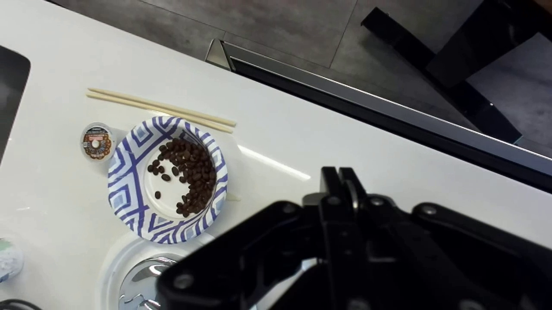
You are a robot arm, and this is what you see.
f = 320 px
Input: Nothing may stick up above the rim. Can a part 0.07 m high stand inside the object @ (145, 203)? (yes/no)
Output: no
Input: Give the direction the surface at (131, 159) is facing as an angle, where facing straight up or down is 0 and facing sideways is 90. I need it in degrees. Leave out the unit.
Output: 62
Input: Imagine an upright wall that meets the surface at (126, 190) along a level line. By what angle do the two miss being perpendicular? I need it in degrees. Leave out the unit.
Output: 60
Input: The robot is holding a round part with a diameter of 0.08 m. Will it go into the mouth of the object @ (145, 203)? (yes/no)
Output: yes
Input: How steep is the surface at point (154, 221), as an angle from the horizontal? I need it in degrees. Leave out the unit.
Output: 67
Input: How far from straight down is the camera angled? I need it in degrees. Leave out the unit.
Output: 12
